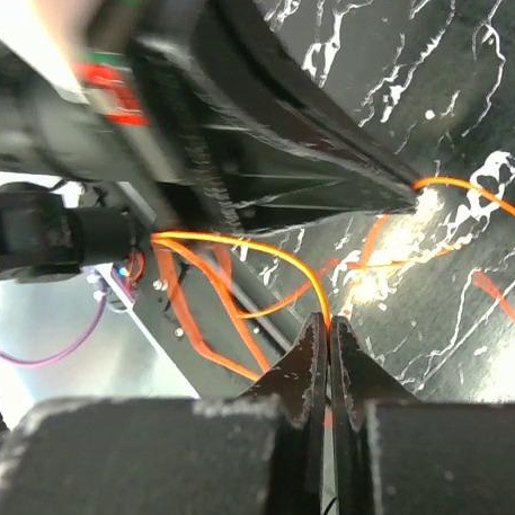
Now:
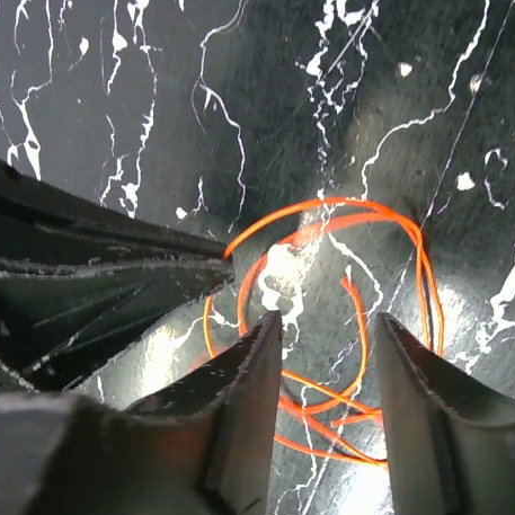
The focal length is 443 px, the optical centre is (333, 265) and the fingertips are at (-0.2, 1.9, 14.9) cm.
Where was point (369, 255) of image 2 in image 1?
out of view
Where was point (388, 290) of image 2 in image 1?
out of view
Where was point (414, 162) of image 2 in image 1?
out of view
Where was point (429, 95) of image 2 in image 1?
out of view
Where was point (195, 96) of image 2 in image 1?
[479, 32]
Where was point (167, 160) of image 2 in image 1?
[436, 74]
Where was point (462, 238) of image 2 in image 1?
out of view
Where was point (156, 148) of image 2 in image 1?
[431, 63]
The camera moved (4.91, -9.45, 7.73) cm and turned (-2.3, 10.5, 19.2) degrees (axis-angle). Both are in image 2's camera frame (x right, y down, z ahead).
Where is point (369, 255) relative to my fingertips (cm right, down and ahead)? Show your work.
Same point in image 1: out of view, so can't triangulate
Estimated depth ≈ 19.5 cm
Right of the camera = (x − centre x) × depth ÷ focal length = (369 − 333) × 19.5 ÷ 443 = 1.6 cm
Down from the camera = (y − centre y) × depth ÷ focal length = (255 − 265) × 19.5 ÷ 443 = -0.4 cm
From the fingertips = (right, down, depth) − fingertips = (1.6, -0.4, 19.5) − (-0.2, 1.9, 14.9) = (1.8, -2.3, 4.6) cm
If I closed now, would that point be between the fingertips? no
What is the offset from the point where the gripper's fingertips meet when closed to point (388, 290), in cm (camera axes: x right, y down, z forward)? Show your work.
Same point in image 1: out of view, so can't triangulate
Estimated depth ≈ 19.7 cm
Right of the camera = (x − centre x) × depth ÷ focal length = (388 − 333) × 19.7 ÷ 443 = 2.4 cm
Down from the camera = (y − centre y) × depth ÷ focal length = (290 − 265) × 19.7 ÷ 443 = 1.1 cm
From the fingertips = (right, down, depth) − fingertips = (2.4, 1.1, 19.7) − (-0.2, 1.9, 14.9) = (2.6, -0.8, 4.8) cm
If I closed now, would that point be between the fingertips? no
